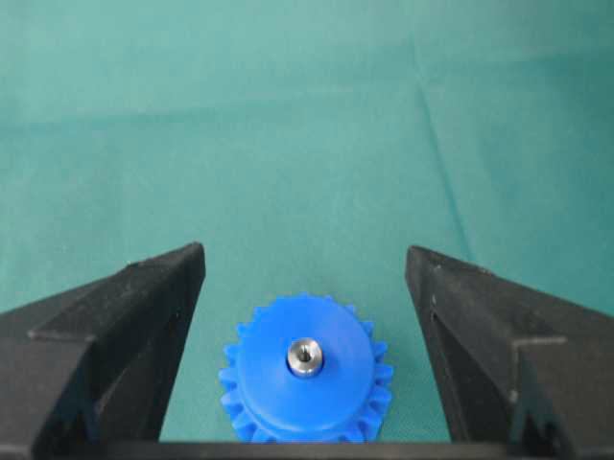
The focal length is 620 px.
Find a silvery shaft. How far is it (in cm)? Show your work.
Position in the image: (306, 358)
Edges: (304, 338), (304, 377)
Size in pixels = 377 - 338 = 39 px
Physical size ≈ 1.3 cm
Depth = focal length · physical size / size in pixels = 620 · 1.3 / 39 = 20.7 cm
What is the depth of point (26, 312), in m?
0.103
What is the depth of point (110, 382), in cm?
10.0
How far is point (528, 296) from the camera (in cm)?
11.3
